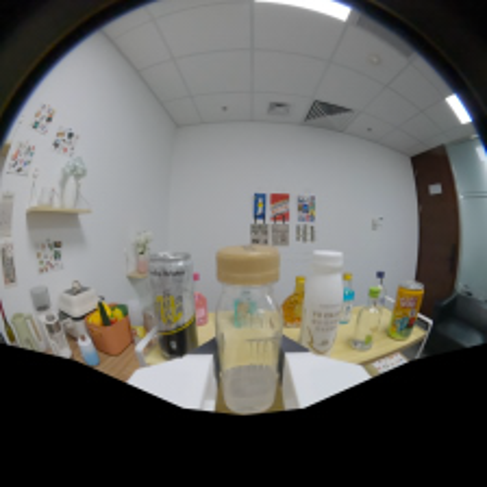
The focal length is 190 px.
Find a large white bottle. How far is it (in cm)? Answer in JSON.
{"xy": [322, 292], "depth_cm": 20.3}
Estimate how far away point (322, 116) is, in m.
1.640
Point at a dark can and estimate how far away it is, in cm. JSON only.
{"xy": [170, 272], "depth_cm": 19.3}
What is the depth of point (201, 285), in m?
2.070
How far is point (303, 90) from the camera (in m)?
1.249
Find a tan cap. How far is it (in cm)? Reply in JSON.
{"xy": [242, 264], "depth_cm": 8.9}
